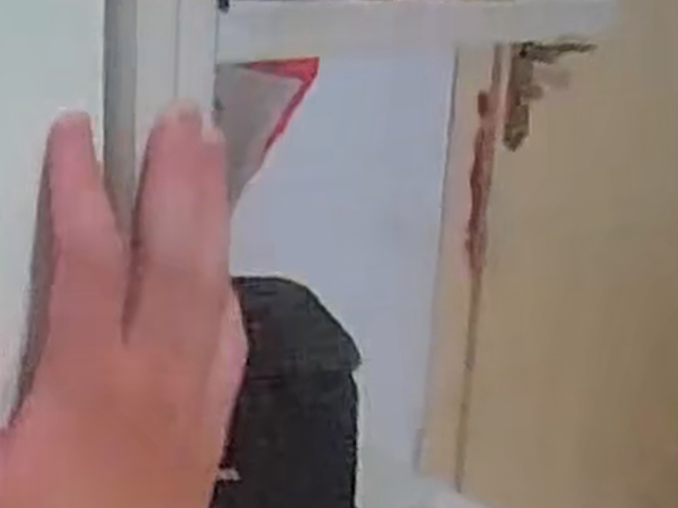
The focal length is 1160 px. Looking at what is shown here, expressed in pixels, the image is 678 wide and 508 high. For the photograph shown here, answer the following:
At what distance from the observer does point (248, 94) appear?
0.93 m

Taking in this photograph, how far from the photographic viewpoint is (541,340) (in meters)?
2.31

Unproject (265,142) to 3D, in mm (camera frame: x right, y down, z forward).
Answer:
(-61, -94, 971)

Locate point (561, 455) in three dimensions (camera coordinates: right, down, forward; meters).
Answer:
(0.434, 0.394, 2.374)

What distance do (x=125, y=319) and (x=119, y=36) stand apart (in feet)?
0.28

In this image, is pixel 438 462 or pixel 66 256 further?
pixel 438 462

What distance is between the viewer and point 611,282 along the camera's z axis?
2.18 metres

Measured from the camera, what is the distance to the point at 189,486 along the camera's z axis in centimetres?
36.3

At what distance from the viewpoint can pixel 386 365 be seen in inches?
57.46

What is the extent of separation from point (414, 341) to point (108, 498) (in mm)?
1135

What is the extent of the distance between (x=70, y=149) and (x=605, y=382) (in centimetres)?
202.8

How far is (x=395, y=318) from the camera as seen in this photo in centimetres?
145.8

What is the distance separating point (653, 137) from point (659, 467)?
0.66 meters

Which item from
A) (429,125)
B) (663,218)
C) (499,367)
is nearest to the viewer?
(429,125)

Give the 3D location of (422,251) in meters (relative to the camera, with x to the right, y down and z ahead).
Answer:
(0.102, -0.004, 1.448)

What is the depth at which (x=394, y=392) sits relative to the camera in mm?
1466

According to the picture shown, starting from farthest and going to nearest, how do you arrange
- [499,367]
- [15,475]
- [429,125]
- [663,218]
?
[499,367] > [663,218] > [429,125] > [15,475]

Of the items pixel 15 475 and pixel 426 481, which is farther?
pixel 426 481

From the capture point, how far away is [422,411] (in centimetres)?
151.6

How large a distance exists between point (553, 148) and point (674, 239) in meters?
0.25

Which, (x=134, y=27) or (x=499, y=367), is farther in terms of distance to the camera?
(x=499, y=367)

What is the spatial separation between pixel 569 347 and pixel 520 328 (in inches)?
4.10

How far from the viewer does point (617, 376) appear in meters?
2.24
